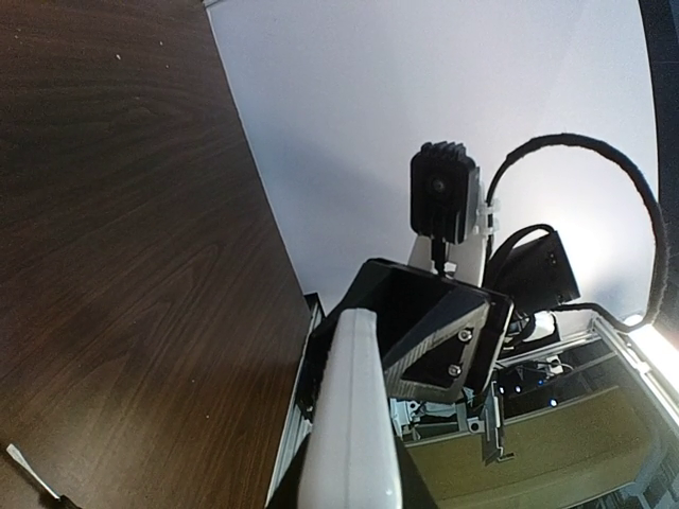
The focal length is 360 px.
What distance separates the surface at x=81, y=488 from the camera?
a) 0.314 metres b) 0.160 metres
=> b
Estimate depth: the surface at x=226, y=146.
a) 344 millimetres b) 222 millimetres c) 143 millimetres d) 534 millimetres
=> d
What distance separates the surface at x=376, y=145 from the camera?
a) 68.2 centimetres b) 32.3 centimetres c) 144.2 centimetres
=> a
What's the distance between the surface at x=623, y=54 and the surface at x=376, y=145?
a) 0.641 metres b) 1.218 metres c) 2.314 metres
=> a
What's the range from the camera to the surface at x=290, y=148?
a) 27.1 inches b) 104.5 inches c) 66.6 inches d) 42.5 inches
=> a
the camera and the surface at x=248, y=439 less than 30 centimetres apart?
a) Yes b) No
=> b
